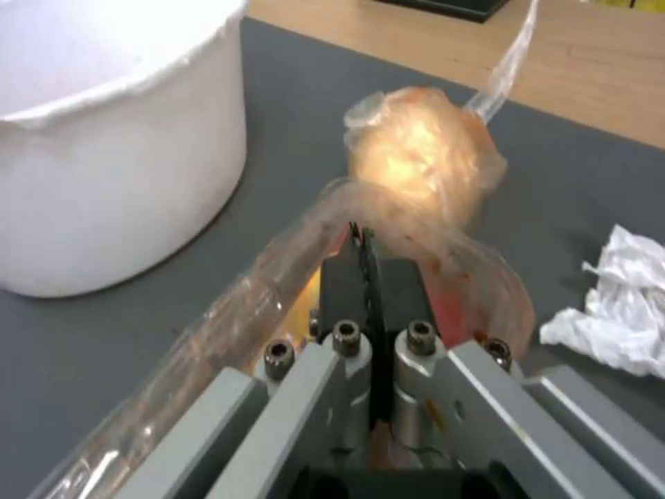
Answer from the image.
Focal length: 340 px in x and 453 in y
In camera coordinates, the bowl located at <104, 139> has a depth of 6 in.
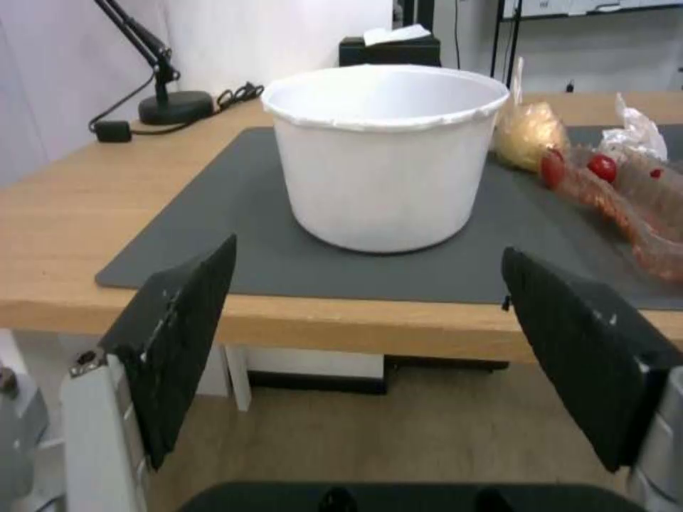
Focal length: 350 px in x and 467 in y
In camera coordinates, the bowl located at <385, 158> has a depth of 10 in.
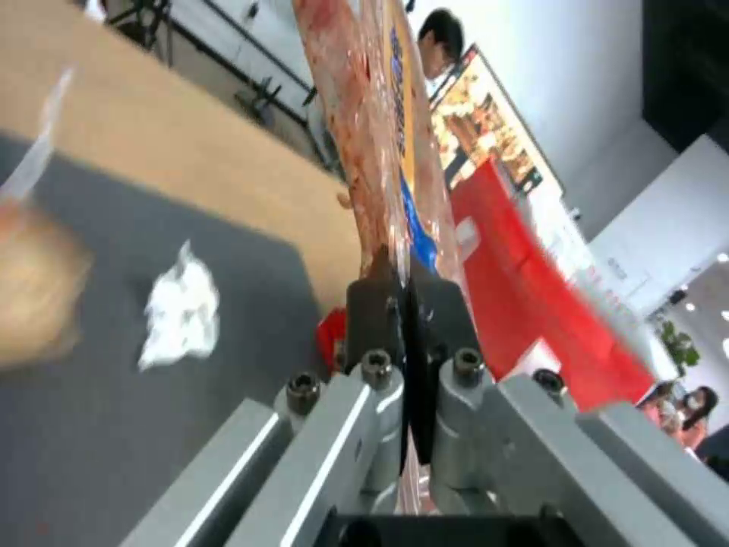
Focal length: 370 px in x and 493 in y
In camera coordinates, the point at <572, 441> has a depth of 3 in.
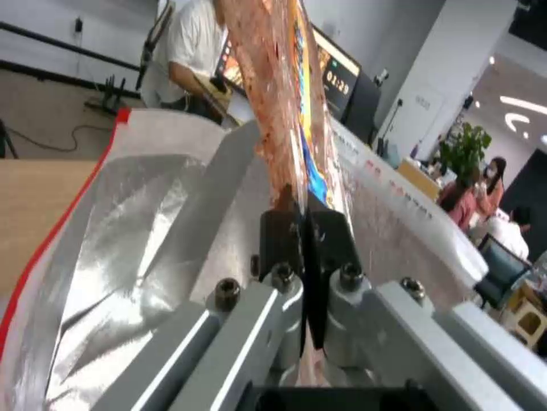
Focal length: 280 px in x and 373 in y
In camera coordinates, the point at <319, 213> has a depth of 5 in.
